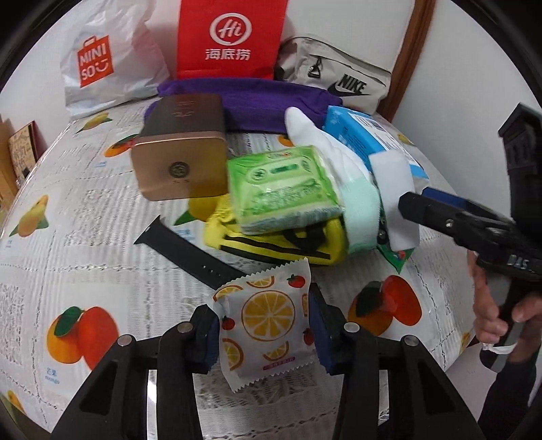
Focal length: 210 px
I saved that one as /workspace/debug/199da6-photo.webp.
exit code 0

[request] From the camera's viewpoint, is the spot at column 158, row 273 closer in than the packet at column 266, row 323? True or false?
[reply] False
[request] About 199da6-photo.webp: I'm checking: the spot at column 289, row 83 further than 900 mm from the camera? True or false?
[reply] False
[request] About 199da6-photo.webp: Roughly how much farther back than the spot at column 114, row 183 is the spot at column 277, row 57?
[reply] About 210 mm
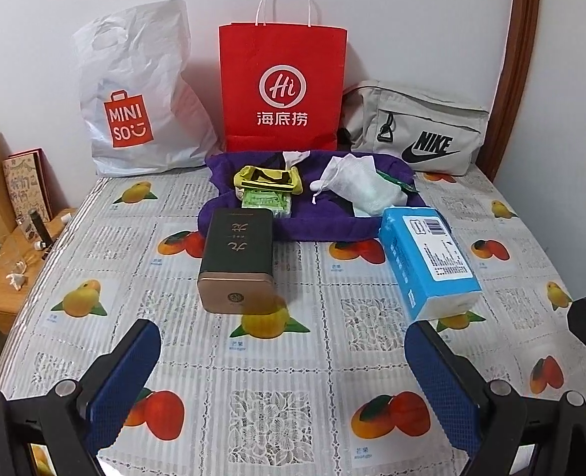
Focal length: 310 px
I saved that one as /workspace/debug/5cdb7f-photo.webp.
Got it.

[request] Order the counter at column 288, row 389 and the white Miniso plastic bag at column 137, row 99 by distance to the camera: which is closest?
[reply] The counter
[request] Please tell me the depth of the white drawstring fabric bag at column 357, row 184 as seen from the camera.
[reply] About 468 mm
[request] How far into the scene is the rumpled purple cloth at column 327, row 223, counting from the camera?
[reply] About 421 mm
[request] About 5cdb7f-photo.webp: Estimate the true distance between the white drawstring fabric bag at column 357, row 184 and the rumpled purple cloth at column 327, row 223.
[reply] About 95 mm
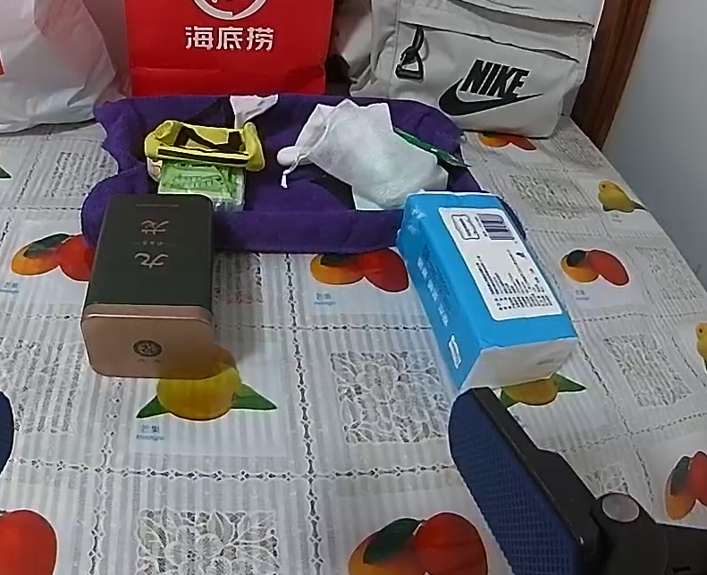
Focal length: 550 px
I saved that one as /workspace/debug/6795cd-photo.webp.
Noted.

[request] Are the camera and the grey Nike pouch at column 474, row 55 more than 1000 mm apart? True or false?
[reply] False
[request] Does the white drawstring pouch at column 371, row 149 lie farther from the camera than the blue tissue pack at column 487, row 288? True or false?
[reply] True
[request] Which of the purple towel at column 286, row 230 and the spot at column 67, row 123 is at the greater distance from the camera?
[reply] The spot at column 67, row 123
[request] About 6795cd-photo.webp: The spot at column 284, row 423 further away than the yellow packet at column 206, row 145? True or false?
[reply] False
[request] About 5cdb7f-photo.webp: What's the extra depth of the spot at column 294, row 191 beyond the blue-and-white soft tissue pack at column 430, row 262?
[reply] About 122 mm
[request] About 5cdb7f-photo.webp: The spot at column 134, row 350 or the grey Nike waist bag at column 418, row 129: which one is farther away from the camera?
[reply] The grey Nike waist bag at column 418, row 129
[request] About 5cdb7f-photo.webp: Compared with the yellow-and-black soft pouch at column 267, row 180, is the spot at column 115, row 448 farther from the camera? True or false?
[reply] False
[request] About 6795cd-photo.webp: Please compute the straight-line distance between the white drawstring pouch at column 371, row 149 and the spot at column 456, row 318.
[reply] About 183 mm
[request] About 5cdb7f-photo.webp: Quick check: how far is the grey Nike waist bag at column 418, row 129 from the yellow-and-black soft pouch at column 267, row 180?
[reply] About 335 mm
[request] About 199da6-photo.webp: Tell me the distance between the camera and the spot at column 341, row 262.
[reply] About 169 mm
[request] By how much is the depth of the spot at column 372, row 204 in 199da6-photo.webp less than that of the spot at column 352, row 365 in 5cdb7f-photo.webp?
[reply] 159 mm
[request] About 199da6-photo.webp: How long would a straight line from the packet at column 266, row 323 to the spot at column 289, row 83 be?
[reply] About 491 mm
